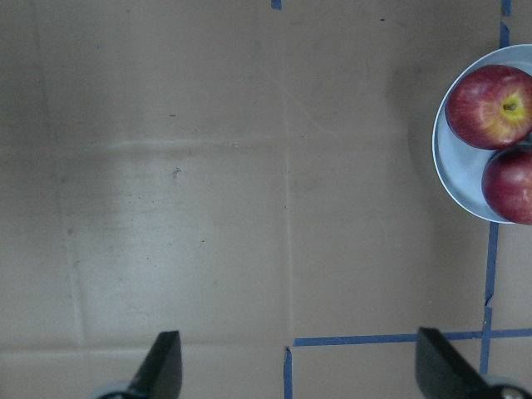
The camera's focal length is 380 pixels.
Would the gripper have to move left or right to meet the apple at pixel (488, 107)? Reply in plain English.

Relative to my fingers, the apple at pixel (488, 107) is on my right.

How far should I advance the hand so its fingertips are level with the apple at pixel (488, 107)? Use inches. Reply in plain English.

Only counting the approach direction, the apple at pixel (488, 107) is forward of the fingertip plane by 7.7 inches.

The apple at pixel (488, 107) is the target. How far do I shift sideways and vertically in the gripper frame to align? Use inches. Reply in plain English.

To center the apple at pixel (488, 107) on the tool axis, the gripper moves 7.3 inches right and 4.9 inches up.

